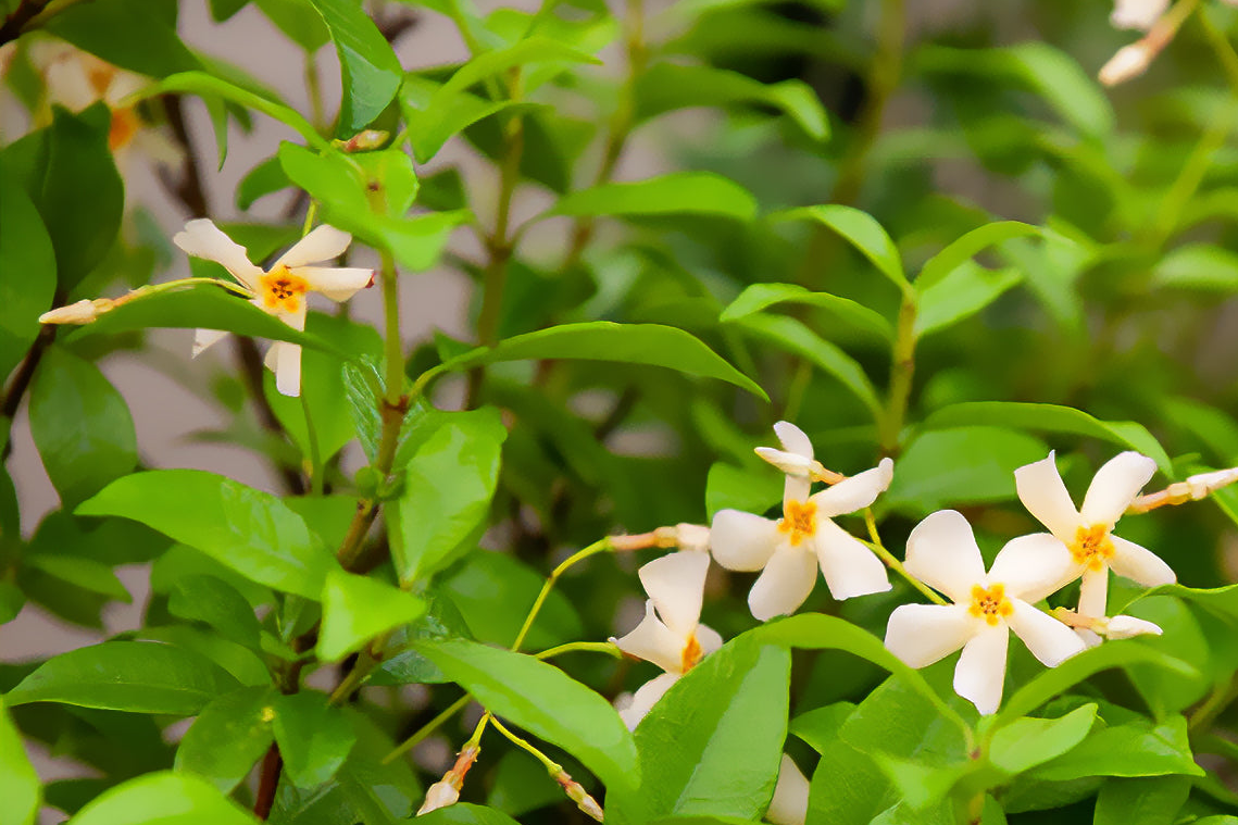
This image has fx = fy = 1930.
### Say the depth of the glossy green leaf at (222, 525). [inches]
About 7.9in from the camera.

### Distance from camera: which is greater, the green leaf at (611, 348) or pixel (964, 433)?
Pixel (964, 433) sits farther back.

### Please tell me the depth of the flower petal at (946, 553) as seen from the camera. [inches]
Depth: 8.5in.

### I want to know how far the glossy green leaf at (222, 525) is from the flower petal at (946, 553). [inches]
Close to 3.1in.

### Report the point-to-point distance between pixel (124, 29) and the green leaf at (611, 348). [inches]
~3.3in

### From where this photo was taken, how far away is pixel (124, 29)? [inches]
About 9.6in from the camera.

### Tell me how far into the scene pixel (7, 329) sits, measured from the camera. [inches]
It's 9.1in away.

### How far is pixel (7, 329) from pixel (964, 433)? [inches]
Looks like 4.7in.

